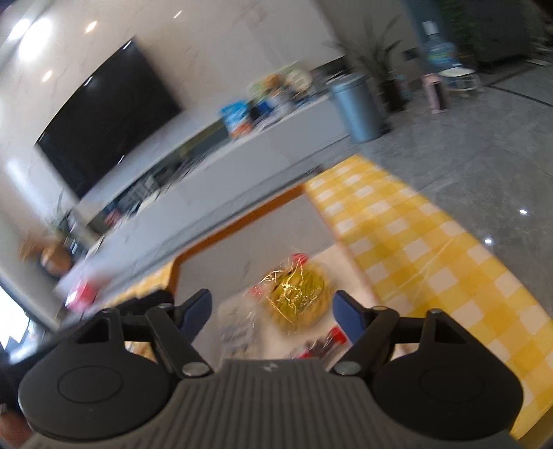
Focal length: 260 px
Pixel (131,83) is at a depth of 131.4 centimetres.
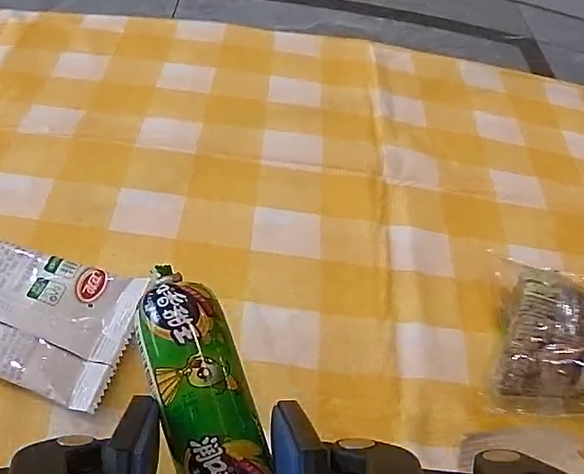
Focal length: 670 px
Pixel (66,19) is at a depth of 37.1 centimetres.
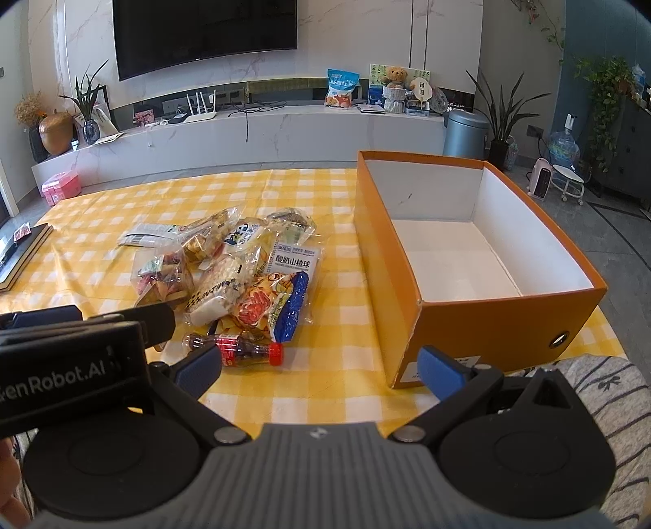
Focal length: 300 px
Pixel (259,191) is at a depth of 54.5 centimetres.
